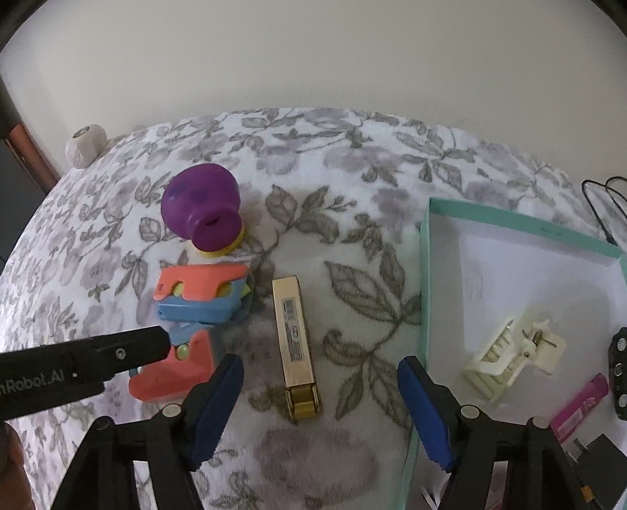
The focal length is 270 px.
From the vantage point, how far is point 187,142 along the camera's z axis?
33.3 centimetres

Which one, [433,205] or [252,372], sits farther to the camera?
[433,205]

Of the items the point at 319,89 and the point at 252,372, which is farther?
the point at 319,89

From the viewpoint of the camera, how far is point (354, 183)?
0.729ft

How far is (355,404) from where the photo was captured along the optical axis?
4.97 inches

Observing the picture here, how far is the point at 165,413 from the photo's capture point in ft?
0.205

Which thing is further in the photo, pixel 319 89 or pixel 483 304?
pixel 319 89

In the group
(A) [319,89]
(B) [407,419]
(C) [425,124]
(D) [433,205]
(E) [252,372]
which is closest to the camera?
(B) [407,419]

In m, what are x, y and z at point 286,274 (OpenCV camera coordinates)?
(-0.018, 0.013, 0.180)

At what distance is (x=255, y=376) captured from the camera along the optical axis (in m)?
0.142

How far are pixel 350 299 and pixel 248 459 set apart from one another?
0.117m

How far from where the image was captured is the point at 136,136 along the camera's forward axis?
0.426 metres

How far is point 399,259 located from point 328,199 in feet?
0.256

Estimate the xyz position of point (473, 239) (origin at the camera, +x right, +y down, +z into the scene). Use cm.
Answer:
(11.9, -1.5, 17.2)

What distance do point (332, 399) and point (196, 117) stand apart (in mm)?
474

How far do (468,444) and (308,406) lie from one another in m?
0.083

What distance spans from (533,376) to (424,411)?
109 millimetres

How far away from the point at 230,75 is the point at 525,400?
1.725 feet

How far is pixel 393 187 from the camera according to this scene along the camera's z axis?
21.4cm

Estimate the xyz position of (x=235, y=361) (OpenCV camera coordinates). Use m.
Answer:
(-0.033, 0.043, 0.100)

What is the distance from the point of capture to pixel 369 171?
0.229m

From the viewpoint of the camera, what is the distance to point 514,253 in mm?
161

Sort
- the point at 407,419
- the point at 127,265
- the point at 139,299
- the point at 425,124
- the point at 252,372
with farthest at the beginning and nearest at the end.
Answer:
the point at 425,124
the point at 127,265
the point at 139,299
the point at 252,372
the point at 407,419
